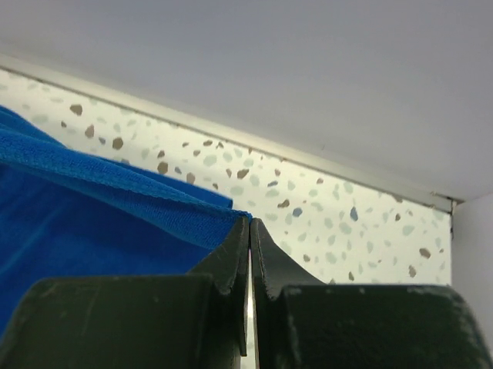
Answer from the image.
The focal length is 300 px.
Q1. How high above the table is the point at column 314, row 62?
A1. 15.3 cm

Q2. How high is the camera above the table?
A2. 39.5 cm

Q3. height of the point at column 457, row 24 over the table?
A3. 24.5 cm

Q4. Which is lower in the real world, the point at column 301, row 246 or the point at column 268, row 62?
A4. The point at column 301, row 246

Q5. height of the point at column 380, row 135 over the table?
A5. 7.7 cm

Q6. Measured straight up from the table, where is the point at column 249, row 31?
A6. 16.3 cm

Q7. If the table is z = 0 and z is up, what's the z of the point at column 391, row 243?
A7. 0.0 cm

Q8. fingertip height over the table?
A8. 25.2 cm

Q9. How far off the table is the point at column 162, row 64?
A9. 7.0 cm

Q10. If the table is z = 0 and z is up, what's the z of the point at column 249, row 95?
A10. 6.8 cm

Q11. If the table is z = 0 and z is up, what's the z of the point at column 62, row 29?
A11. 7.0 cm

